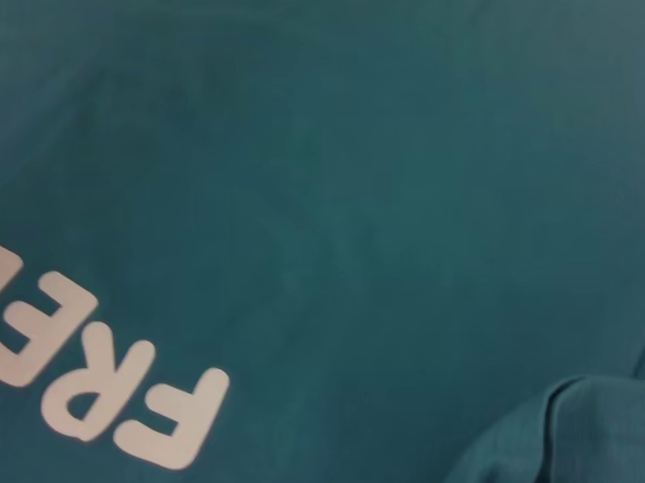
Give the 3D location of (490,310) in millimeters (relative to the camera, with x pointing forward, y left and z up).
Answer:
(336, -85, -35)

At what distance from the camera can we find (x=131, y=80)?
15.83 inches

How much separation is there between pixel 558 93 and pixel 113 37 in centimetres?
28.8

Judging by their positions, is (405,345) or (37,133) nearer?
(405,345)

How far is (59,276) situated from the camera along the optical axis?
32.0 centimetres

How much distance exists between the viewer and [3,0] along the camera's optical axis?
16.96 inches

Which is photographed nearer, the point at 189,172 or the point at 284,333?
the point at 284,333

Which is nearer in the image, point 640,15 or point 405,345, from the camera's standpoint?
point 405,345

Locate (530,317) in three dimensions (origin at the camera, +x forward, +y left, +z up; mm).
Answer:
(336, -105, -38)

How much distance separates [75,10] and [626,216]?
0.363 meters

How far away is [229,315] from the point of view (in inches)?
12.50

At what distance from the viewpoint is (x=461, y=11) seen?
0.477 metres

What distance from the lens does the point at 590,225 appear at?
376mm

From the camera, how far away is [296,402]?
296mm

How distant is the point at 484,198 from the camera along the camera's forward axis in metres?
0.379

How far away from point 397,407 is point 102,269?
155 mm

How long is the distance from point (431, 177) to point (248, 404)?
17.1cm

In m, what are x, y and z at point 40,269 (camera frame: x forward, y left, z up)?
(0.321, 0.135, -0.014)

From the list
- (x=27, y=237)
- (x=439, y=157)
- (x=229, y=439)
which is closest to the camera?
(x=229, y=439)

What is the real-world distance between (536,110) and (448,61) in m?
0.067

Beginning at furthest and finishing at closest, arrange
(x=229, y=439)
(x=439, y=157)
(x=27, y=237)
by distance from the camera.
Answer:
(x=439, y=157) → (x=27, y=237) → (x=229, y=439)

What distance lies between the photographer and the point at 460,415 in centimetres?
30.0

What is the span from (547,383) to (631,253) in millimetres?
102
